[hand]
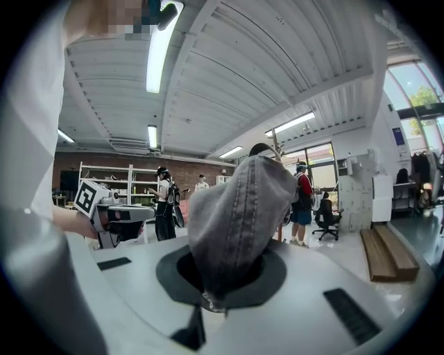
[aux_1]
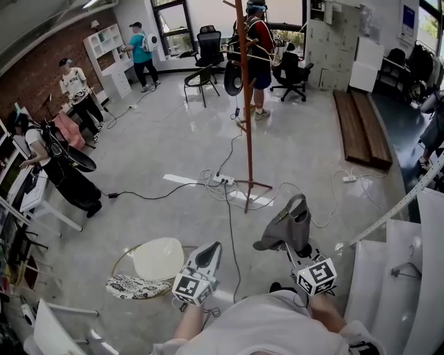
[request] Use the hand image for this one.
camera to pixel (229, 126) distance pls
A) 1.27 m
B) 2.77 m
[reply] B
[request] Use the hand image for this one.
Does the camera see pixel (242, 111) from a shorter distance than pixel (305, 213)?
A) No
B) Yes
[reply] A
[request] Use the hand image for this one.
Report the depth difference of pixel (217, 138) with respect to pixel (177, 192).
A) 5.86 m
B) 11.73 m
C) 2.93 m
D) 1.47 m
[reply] D
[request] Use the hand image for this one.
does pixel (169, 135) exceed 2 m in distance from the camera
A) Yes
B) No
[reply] A
